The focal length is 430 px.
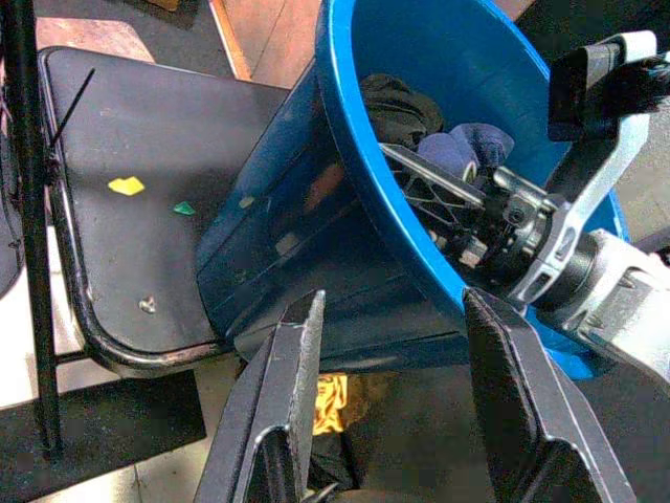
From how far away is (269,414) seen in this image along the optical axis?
0.226 feet

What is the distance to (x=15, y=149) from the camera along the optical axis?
0.394 m

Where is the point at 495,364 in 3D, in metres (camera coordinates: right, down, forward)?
(0.030, 0.023, 0.084)

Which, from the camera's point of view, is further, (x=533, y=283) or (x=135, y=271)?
(x=135, y=271)

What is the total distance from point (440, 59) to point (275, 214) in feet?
0.866

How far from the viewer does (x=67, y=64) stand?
461 millimetres

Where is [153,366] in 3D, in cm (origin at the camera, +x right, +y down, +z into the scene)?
(-17.0, 10.3, 37.4)

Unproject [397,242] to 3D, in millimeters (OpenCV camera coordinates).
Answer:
(25, -4, 192)

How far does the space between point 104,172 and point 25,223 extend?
0.092 m

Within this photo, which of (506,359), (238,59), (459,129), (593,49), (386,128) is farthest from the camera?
(238,59)

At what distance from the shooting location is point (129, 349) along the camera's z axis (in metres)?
0.367

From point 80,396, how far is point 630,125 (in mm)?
794

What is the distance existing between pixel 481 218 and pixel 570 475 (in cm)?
17.2

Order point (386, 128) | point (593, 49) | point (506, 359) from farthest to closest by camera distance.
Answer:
point (386, 128), point (593, 49), point (506, 359)

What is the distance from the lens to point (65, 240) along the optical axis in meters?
0.387

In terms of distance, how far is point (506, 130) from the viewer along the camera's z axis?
0.454 metres

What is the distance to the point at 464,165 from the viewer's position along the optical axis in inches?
13.58

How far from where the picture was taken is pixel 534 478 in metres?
0.069

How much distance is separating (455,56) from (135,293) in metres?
0.394

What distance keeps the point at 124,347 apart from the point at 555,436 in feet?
1.249

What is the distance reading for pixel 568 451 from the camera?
6.4cm

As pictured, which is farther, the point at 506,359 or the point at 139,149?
the point at 139,149

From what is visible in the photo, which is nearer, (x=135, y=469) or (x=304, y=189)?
(x=304, y=189)
